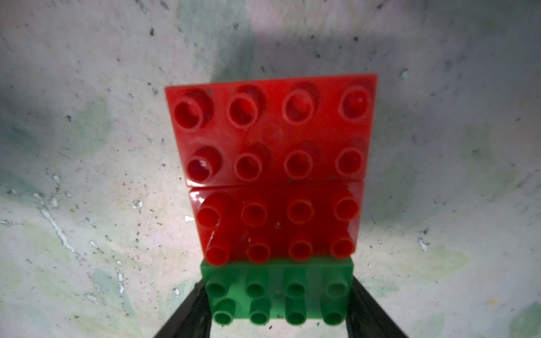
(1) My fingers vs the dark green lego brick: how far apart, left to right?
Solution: Roughly 0.006 meters to the right.
